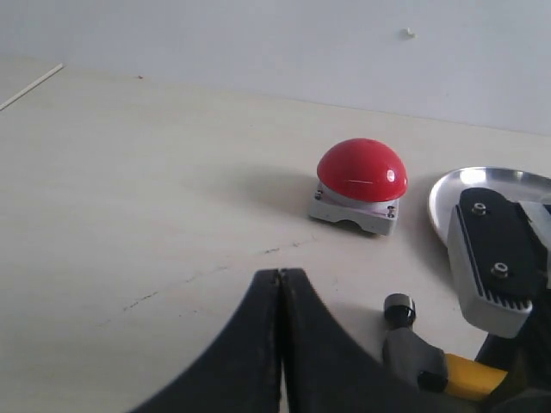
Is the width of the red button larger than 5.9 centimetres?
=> yes
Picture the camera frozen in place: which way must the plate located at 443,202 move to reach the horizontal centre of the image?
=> left
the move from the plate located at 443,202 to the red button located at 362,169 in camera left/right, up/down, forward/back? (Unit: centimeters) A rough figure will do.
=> left: 11 centimetres, up: 3 centimetres and back: 7 centimetres
